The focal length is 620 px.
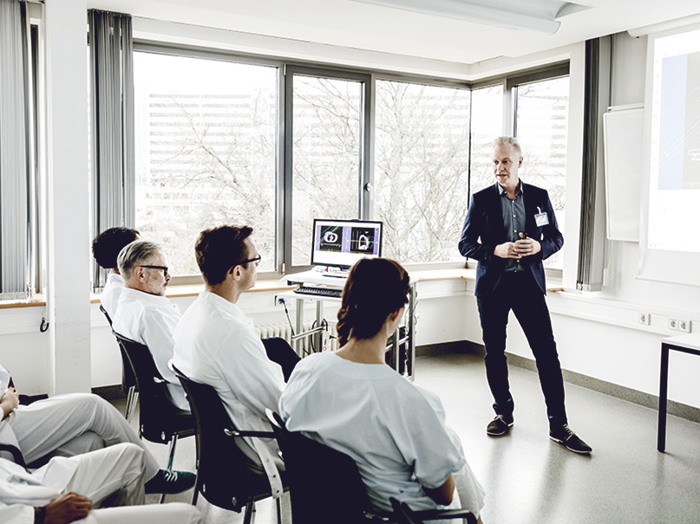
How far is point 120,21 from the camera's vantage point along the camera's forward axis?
3.99 meters

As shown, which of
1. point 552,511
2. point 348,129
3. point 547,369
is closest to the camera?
point 552,511

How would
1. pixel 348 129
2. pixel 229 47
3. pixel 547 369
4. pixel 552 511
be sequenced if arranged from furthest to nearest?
1. pixel 348 129
2. pixel 229 47
3. pixel 547 369
4. pixel 552 511

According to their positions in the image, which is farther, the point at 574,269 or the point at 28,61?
the point at 574,269

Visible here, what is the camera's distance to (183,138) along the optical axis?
4.60m

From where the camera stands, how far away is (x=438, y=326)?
5.73 meters

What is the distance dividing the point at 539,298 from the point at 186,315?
218 centimetres

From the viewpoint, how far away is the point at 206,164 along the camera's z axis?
15.5 feet

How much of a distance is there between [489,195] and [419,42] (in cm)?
176

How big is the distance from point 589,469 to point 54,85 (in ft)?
11.7

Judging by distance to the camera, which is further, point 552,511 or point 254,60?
point 254,60

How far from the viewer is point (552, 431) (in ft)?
12.1

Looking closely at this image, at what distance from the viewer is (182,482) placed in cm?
283

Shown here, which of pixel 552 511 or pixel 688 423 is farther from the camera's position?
pixel 688 423

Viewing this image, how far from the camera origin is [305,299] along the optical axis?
14.2 ft

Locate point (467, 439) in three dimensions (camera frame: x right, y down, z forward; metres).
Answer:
(0.68, 1.04, 3.69)

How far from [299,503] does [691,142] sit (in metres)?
3.48

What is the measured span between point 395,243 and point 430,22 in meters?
2.18

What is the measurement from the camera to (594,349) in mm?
4723

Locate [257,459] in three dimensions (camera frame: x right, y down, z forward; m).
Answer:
(-0.30, 0.64, 2.01)

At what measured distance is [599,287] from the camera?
15.3 ft

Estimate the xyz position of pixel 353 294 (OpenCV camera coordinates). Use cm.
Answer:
(1, 9, 171)

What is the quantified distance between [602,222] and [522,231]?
1.18m
